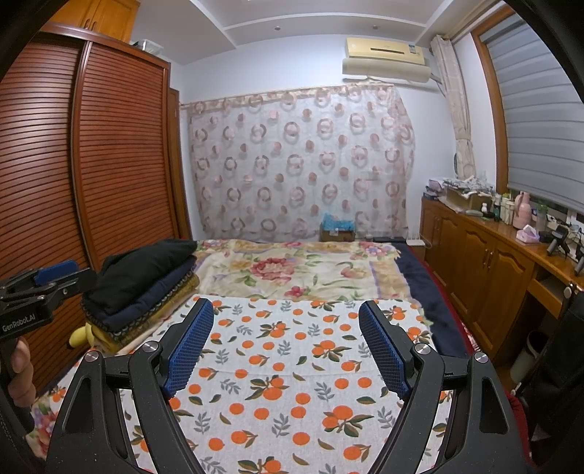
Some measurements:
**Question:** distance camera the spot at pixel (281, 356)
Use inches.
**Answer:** 14.0 in.

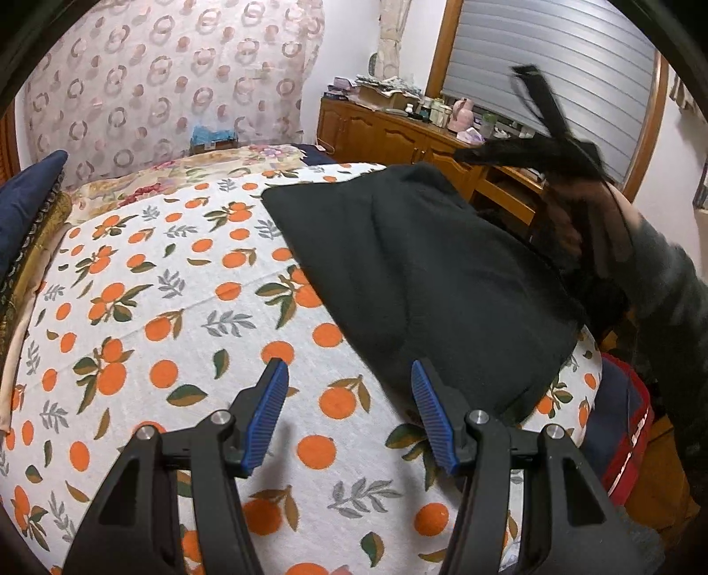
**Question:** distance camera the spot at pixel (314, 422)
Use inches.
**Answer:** 5.6 in.

